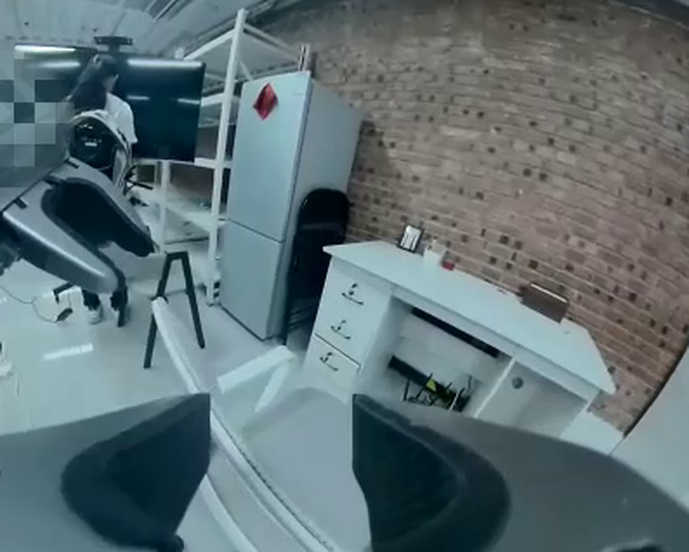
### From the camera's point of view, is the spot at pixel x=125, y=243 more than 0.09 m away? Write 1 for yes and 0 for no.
1

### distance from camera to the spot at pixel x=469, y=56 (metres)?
Roughly 1.143 m.

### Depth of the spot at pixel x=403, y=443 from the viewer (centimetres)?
Roughly 6.9 cm.

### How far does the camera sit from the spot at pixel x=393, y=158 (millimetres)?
Roughly 1506 mm.

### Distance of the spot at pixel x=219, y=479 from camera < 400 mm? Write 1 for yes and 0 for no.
0

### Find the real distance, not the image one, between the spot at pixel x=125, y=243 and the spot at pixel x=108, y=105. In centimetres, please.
Roughly 136.9 cm.

